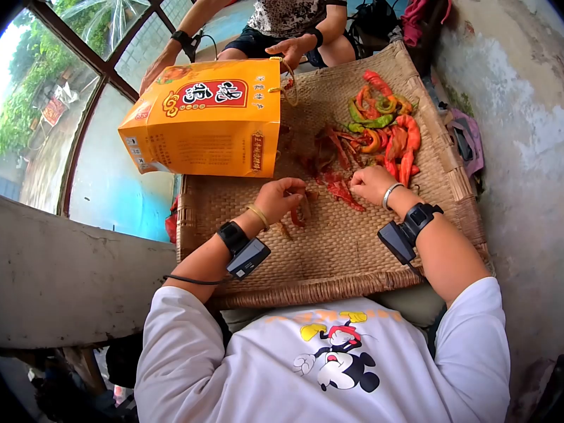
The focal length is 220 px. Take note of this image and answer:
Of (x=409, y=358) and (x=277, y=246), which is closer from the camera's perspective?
(x=409, y=358)

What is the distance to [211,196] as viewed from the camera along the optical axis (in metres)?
0.481

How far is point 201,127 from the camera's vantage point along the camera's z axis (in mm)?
321

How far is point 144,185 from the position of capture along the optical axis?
79.0cm

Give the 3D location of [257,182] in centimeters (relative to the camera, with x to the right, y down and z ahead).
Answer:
(-5.9, -7.1, 52.0)

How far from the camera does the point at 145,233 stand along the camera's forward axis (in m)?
0.753

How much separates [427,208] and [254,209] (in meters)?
0.279

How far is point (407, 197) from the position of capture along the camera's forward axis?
290 mm

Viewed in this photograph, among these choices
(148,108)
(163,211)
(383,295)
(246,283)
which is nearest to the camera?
(148,108)

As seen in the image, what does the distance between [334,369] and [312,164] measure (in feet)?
1.315

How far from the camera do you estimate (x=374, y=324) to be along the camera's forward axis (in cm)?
24.0

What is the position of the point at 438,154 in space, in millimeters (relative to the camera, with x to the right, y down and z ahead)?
(318, -113, 345)

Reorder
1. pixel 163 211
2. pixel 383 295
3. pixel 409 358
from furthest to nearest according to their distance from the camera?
pixel 163 211
pixel 383 295
pixel 409 358

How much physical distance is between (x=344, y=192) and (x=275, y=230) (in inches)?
6.61

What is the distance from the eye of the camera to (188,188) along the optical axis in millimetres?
444

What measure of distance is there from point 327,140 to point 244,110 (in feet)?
0.750

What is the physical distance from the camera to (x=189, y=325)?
24.1 centimetres

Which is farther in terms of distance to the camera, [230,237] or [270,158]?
[270,158]

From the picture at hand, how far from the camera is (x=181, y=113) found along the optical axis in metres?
0.307

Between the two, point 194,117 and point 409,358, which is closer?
point 409,358

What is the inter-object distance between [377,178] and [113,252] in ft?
1.951

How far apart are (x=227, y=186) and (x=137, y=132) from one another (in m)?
0.253

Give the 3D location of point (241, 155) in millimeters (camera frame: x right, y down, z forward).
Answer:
(-74, -101, 384)
